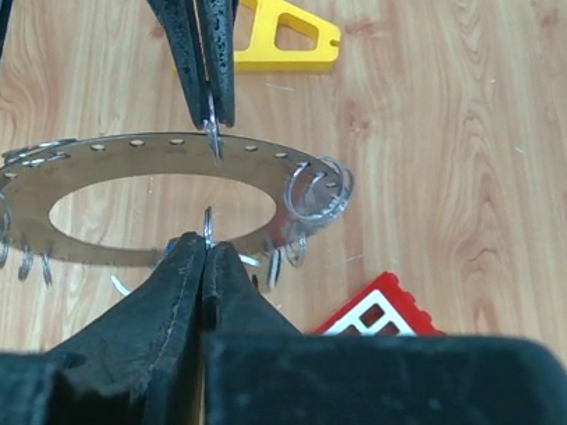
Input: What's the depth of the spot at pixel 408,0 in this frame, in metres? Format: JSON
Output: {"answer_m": 0.524}
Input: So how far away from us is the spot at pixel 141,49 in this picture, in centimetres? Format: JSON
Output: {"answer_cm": 45.0}
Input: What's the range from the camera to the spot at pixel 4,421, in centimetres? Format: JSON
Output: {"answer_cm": 3.2}
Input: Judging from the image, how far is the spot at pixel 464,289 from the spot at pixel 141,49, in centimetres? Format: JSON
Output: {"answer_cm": 30.0}
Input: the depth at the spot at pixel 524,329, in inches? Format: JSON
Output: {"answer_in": 17.5}
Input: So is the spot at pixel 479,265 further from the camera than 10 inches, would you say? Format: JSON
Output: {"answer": true}
